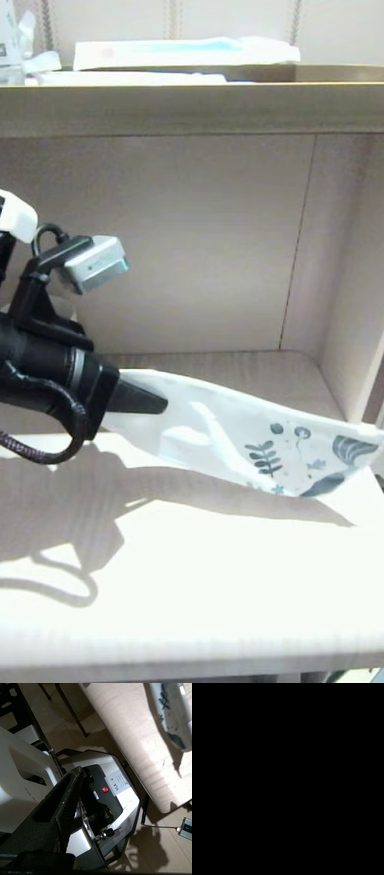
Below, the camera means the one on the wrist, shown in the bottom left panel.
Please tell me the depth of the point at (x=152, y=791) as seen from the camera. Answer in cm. 27.0cm from the camera.
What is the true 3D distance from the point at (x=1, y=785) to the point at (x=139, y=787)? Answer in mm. My estimate is 876mm.
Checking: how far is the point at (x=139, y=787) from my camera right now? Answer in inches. 40.1in.
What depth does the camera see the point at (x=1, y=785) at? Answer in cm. The point at (x=1, y=785) sits about 22.8cm away.
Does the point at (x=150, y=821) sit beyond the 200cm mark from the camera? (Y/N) N
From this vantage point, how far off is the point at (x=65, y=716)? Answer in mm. Depth: 1268mm.
